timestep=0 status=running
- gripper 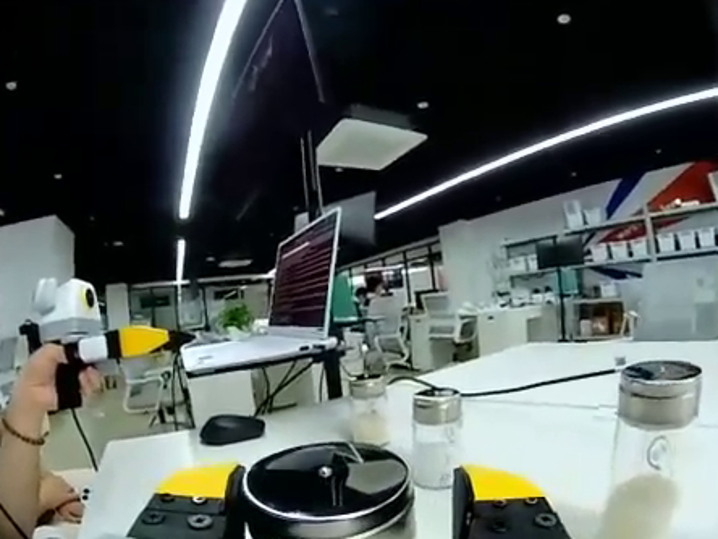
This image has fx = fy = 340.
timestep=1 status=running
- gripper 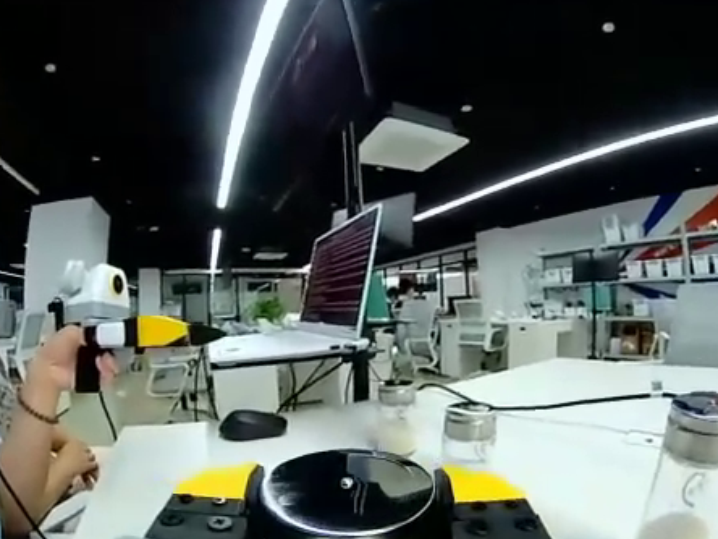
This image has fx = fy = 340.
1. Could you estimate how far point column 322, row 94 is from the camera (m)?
Depth: 0.61 m.
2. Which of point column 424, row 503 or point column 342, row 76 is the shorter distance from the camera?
The closer one is point column 424, row 503.
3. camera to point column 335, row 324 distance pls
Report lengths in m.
I'd estimate 0.65 m.
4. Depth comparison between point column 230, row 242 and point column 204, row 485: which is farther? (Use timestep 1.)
Point column 230, row 242, it's more distant.
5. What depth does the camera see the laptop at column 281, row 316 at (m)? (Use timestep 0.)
Approximately 0.79 m.
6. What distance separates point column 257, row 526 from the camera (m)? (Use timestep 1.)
The camera is 0.07 m from point column 257, row 526.
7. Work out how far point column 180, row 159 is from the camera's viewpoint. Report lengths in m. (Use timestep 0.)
Depth: 3.16 m.
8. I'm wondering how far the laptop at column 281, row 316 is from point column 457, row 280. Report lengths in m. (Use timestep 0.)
It's about 4.65 m.
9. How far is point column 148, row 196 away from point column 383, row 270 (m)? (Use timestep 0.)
The distance is about 3.70 m.
